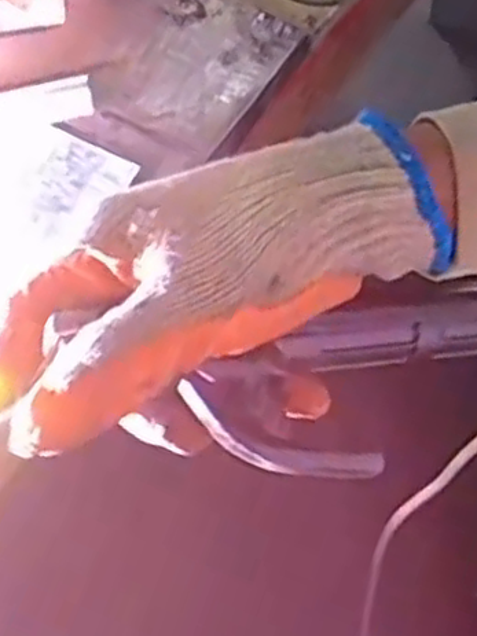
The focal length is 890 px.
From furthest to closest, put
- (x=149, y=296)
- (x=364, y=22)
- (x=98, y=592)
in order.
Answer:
(x=98, y=592), (x=364, y=22), (x=149, y=296)

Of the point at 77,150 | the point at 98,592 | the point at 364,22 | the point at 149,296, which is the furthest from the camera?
the point at 98,592

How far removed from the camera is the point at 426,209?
0.308 meters

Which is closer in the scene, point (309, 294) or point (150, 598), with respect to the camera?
point (309, 294)

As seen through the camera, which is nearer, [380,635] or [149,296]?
[149,296]

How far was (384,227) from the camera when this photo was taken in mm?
305

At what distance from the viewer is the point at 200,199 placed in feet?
0.984

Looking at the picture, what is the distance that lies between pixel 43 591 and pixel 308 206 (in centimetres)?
54.0

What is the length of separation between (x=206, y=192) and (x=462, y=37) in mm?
1091

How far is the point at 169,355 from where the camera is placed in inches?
11.31

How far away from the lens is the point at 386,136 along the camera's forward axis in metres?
0.299

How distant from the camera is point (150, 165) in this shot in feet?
1.673

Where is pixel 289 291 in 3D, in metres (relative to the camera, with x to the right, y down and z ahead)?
(0.017, -0.009, 0.295)

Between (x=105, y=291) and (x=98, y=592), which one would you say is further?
(x=98, y=592)

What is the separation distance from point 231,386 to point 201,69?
0.926 feet

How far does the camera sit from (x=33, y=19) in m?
0.558

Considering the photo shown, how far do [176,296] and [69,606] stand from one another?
0.527m

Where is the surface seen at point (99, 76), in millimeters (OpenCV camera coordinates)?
(-88, -152, 543)

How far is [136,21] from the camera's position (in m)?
0.552

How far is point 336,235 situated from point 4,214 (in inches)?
10.63

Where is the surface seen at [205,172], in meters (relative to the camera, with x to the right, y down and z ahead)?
(-0.012, -0.052, 0.313)

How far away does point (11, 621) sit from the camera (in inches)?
28.73

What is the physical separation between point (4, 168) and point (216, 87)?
0.442ft
